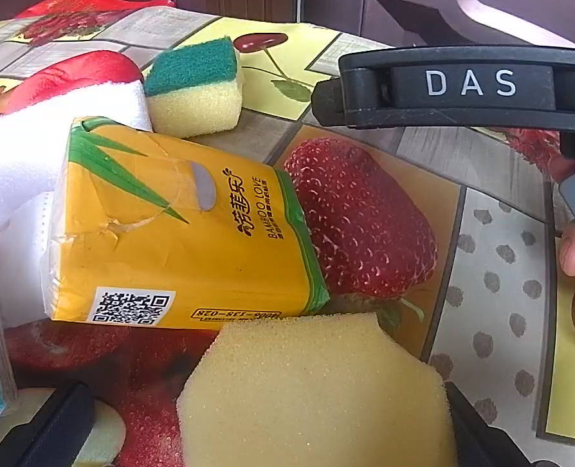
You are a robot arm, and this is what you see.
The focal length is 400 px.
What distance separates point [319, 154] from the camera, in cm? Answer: 17.7 centimetres
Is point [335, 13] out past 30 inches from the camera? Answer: nope
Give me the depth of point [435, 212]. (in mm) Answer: 161 millimetres
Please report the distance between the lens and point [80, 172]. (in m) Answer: 0.084 metres
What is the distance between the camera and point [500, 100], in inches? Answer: 3.2 inches
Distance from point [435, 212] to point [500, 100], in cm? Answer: 8.5 centimetres
